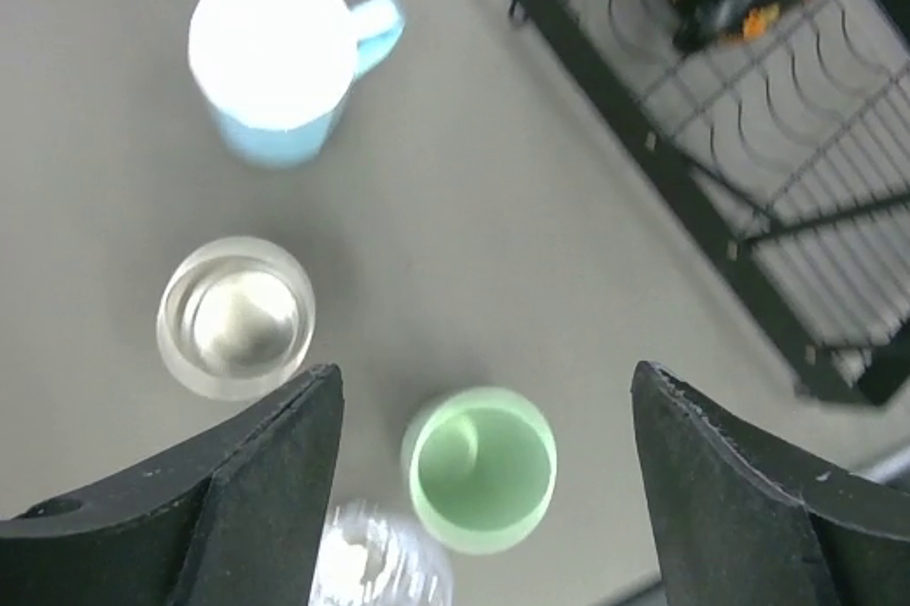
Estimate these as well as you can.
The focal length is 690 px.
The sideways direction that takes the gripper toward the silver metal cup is left.
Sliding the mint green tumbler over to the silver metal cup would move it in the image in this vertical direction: up.
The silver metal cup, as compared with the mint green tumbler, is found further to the left in the image.
